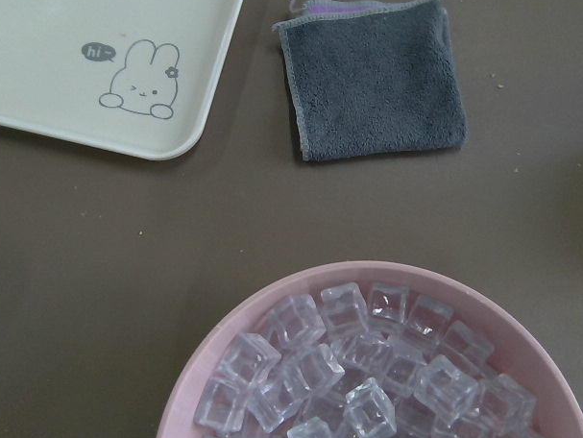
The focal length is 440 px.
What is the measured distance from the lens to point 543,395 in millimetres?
218

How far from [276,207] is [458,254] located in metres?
0.134

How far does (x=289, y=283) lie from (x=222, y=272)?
9.4 cm

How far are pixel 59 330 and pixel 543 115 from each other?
0.388 metres

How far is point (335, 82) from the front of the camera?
1.096ft

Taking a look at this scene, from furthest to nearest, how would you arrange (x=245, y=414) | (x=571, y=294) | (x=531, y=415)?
(x=571, y=294), (x=245, y=414), (x=531, y=415)

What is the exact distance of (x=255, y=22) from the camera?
358 mm

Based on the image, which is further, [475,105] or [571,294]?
[475,105]

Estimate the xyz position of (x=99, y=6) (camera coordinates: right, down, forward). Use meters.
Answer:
(-0.158, -0.175, 0.364)

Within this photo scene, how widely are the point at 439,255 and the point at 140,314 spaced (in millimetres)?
215

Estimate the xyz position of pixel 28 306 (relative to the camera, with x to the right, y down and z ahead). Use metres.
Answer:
(-0.188, 0.063, 0.318)

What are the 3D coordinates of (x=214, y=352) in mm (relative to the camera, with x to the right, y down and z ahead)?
(-41, 71, 235)

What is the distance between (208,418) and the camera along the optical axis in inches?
9.39

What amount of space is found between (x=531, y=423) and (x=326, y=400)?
0.106 m

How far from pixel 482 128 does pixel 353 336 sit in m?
0.193

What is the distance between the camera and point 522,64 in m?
0.343

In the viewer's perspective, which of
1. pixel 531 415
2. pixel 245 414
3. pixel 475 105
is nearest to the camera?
pixel 531 415

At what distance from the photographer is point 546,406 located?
0.711 feet

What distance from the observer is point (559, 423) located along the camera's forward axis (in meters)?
0.212

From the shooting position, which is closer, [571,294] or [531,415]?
[531,415]

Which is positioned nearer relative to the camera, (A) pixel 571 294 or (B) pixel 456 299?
(B) pixel 456 299

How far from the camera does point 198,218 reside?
32.6 centimetres

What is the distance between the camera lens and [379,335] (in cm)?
24.6
